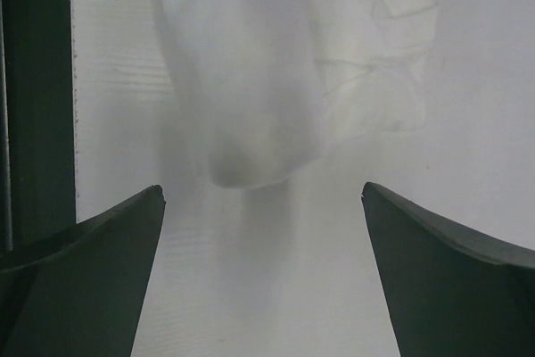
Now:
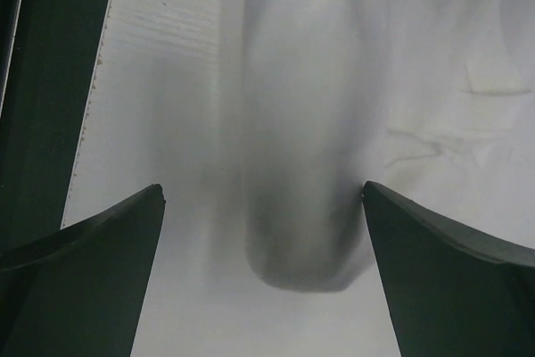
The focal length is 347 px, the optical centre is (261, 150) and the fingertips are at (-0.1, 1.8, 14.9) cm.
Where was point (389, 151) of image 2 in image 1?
[330, 78]
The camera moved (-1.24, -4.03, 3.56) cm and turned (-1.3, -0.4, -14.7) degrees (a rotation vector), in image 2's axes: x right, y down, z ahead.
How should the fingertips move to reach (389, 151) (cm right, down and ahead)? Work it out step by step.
Same point in image 1: (330, 78)
Lens distortion: small
Without the rotation = (330, 78) rotated by (1.3, 0.4, 14.7) degrees = (350, 90)
Disparity in y = 90 - 151 = -61 px
Pixels from centre = 90 - 150 = -60 px
Depth = (focal length × move down - pixels from centre × move ahead) / disparity = (347 × (-4.03) - (-60) × 3.56) / (-61) = (-1398.41 - (-213.6)) / (-61) = -1184.81 / (-61) = 19.4 cm
Right of the camera = (x - centre x) × depth / focal length = (389 - 261) × 19.4 / 347 = 7.2 cm
Down from the camera = (y - centre y) × depth / focal length = (151 - 150) × 19.4 / 347 = 0.1 cm
Offset = (right, down, depth) - fingertips = (7.2, 0.1, 19.4) - (-0.1, 1.8, 14.9) = (7.3, -1.7, 4.5) cm
Between the fingers? no
